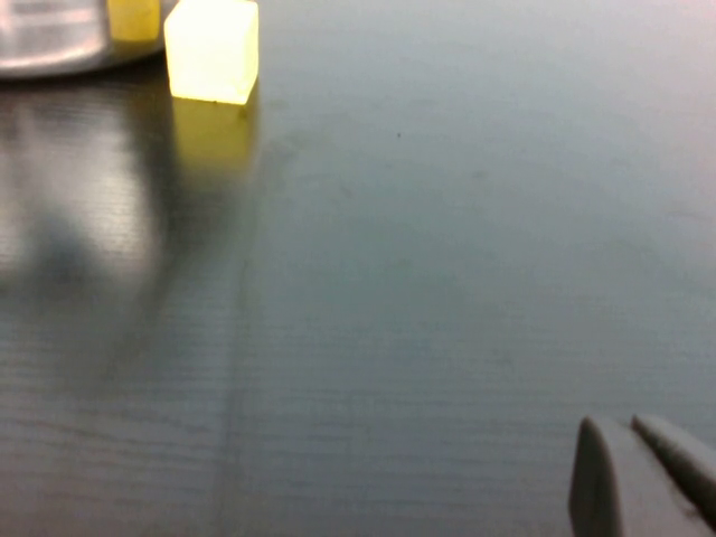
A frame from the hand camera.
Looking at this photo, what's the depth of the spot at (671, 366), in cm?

27.4 cm

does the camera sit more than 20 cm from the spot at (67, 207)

yes

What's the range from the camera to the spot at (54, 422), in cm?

23.1 cm

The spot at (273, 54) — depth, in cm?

44.0 cm

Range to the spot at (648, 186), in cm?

36.8 cm

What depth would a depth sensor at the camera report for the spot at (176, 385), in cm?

24.7 cm

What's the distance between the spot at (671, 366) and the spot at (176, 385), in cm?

19.3 cm

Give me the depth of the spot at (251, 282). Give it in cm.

28.8 cm

